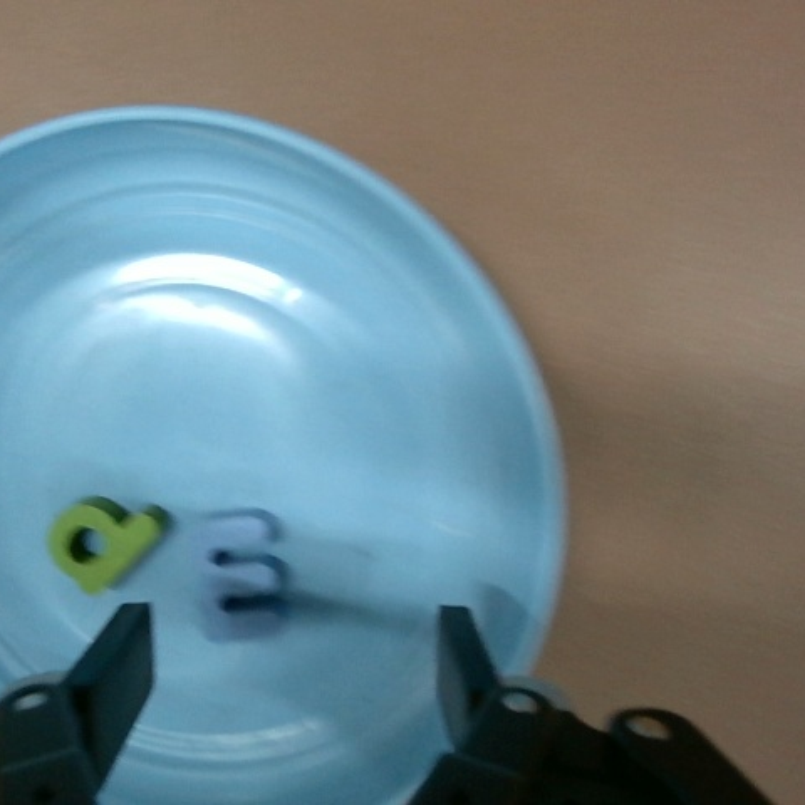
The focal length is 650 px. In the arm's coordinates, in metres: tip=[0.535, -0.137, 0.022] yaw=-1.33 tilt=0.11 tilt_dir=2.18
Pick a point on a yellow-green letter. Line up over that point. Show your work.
Yellow-green letter: pixel (103, 542)
Going straight down, the gripper lands at: (307, 613)
Error right in the picture ~ -0.060 m
Error up in the picture ~ 0.021 m
Picture right, in the arm's axes = (cos(yaw), sin(yaw)) = (cos(-1.33), sin(-1.33)) = (0.238, -0.971)
Picture up, in the arm's axes = (-sin(yaw), cos(yaw)) = (0.971, 0.238)
Move = error right * picture right + error up * picture up = -0.060 * (0.238, -0.971) + 0.021 * (0.971, 0.238) = (0.006, 0.063) m
New position = tip + move = (0.535, -0.137) + (0.006, 0.063) = (0.541, -0.074) m
Length of the move = sqrt(0.006**2 + 0.063**2) = 0.063 m
Already lined up (within 0.02 m)? 0.063 >= 0.02, so no
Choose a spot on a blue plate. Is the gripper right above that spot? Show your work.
Blue plate: pixel (213, 302)
Going straight down, the gripper lands at: (307, 613)
Error right in the picture ~ -0.023 m
Error up in the picture ~ 0.089 m
Picture right, in the arm's axes = (cos(yaw), sin(yaw)) = (cos(-1.33), sin(-1.33)) = (0.238, -0.971)
Picture up, in the arm's axes = (-sin(yaw), cos(yaw)) = (0.971, 0.238)
Move = error right * picture right + error up * picture up = -0.023 * (0.238, -0.971) + 0.089 * (0.971, 0.238) = (0.081, 0.044) m
New position = tip + move = (0.535, -0.137) + (0.081, 0.044) = (0.616, -0.093) m
Length of the move = sqrt(0.081**2 + 0.044**2) = 0.092 m
Lined up (within 0.02 m)? 0.092 >= 0.02, so no
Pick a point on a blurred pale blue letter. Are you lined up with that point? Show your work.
Blurred pale blue letter: pixel (244, 579)
Going straight down, the gripper lands at: (307, 613)
Error right in the picture ~ -0.016 m
Error up in the picture ~ 0.013 m
Picture right, in the arm's axes = (cos(yaw), sin(yaw)) = (cos(-1.33), sin(-1.33)) = (0.238, -0.971)
Picture up, in the arm's axes = (-sin(yaw), cos(yaw)) = (0.971, 0.238)
Move = error right * picture right + error up * picture up = -0.016 * (0.238, -0.971) + 0.013 * (0.971, 0.238) = (0.009, 0.019) m
New position = tip + move = (0.535, -0.137) + (0.009, 0.019) = (0.544, -0.118) m
Length of the move = sqrt(0.009**2 + 0.019**2) = 0.021 m
Lined up (within 0.02 m)? 0.021 >= 0.02, so no
